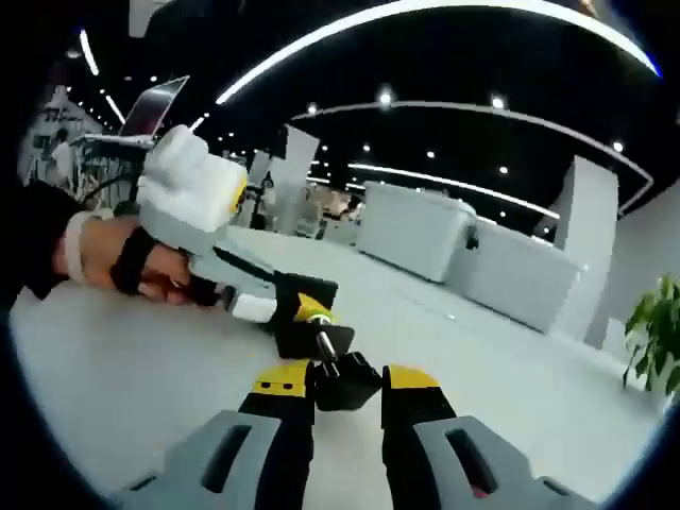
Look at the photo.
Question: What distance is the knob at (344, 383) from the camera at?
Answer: Its depth is about 10.0 cm.

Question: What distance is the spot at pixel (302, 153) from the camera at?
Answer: Its depth is about 407.8 cm.

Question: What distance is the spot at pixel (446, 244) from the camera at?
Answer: Its depth is about 67.2 cm.

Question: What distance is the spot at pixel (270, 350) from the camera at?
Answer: Its depth is about 15.2 cm.

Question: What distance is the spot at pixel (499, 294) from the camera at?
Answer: Its depth is about 57.0 cm.

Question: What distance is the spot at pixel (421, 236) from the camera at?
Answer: Its depth is about 72.1 cm.

